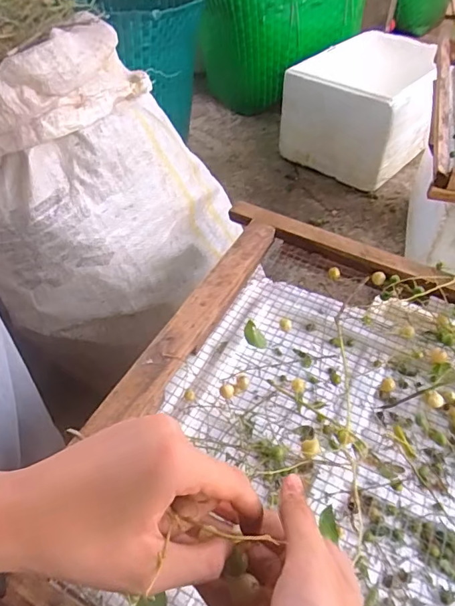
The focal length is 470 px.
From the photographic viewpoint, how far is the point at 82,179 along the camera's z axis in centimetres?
49.4

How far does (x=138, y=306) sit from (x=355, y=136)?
3.081 feet

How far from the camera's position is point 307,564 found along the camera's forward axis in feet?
0.688

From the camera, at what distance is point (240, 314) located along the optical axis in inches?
20.57

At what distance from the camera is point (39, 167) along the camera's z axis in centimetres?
46.9

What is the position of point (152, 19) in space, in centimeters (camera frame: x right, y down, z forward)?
(-17.7, -66.8, 110.7)

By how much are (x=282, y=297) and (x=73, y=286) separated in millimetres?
246

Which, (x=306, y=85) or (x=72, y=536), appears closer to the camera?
(x=72, y=536)

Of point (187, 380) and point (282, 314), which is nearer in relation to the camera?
point (187, 380)

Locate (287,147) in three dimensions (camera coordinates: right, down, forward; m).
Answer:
(0.189, -0.491, 1.487)

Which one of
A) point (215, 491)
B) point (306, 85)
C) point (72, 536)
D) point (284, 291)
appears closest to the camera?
point (72, 536)

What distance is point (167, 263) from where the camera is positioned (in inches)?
24.50

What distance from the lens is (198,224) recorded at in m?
0.673

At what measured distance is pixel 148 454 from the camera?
0.721 feet

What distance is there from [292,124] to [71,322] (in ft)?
3.468

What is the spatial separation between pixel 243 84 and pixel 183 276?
1.271 meters

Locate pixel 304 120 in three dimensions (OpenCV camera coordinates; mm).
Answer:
(227, -535, 1380)

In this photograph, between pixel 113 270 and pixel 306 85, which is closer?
pixel 113 270

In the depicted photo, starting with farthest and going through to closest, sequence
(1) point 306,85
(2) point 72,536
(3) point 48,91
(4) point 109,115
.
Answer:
(1) point 306,85 → (4) point 109,115 → (3) point 48,91 → (2) point 72,536

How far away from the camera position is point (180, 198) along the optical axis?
0.601m

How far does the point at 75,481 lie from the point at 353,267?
43.4 cm

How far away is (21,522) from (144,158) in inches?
16.50

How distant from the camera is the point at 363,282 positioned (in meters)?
0.557
